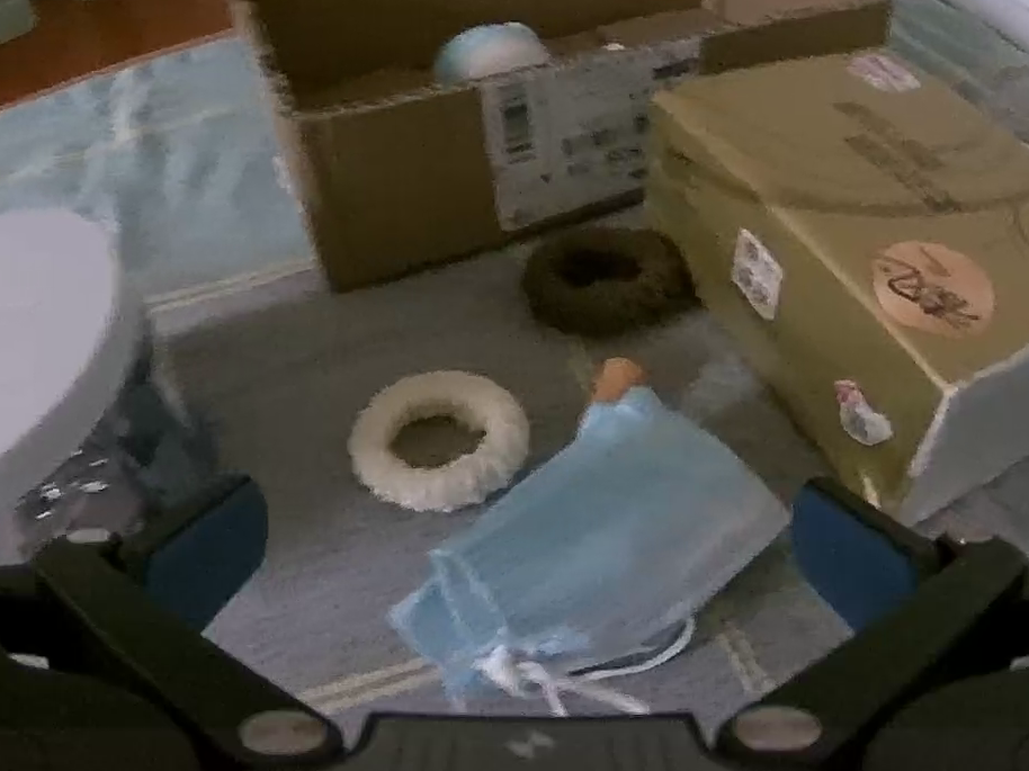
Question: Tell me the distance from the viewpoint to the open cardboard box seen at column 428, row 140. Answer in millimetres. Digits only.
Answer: 238

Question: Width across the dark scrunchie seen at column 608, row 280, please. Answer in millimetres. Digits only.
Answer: 49

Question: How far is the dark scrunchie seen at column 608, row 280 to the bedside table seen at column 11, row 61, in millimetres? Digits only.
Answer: 576

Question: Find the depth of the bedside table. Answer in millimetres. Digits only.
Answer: 572

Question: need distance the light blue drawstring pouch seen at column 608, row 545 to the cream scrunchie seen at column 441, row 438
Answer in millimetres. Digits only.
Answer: 71

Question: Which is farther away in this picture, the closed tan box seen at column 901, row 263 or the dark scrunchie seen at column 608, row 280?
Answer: dark scrunchie

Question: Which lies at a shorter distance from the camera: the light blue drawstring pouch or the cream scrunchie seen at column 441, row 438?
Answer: light blue drawstring pouch

